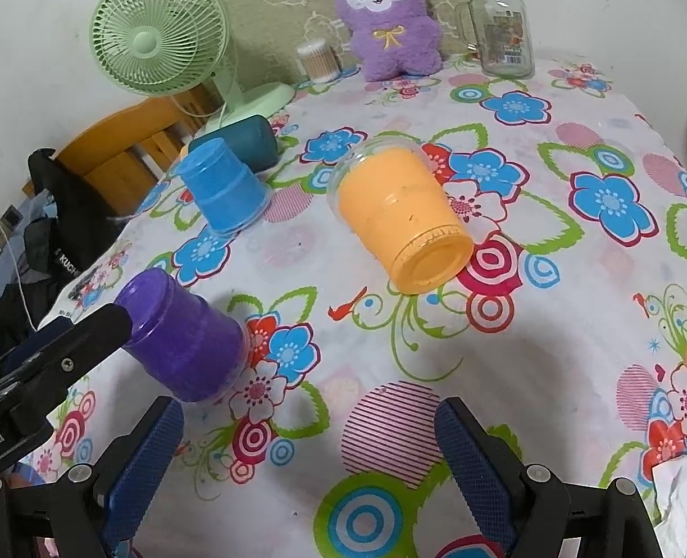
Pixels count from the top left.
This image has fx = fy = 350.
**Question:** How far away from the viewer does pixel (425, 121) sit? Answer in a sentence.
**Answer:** From the lens, pixel (425, 121) is about 34.9 cm away.

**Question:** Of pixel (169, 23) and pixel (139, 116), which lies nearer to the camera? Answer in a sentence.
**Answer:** In the depth comparison of pixel (169, 23) and pixel (139, 116), the closer one is pixel (169, 23).

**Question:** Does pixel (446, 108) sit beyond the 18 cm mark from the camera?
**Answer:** yes

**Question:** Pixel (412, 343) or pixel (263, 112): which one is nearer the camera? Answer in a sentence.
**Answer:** Comparing how far pixel (412, 343) and pixel (263, 112) are from the camera, the nearer is pixel (412, 343).

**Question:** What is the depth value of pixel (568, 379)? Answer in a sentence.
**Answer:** Pixel (568, 379) is at a depth of 15.2 cm.

